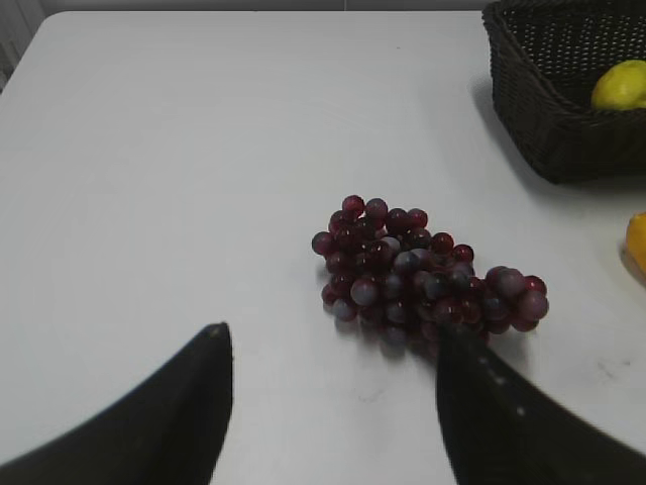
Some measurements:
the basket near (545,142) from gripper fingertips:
39 cm.
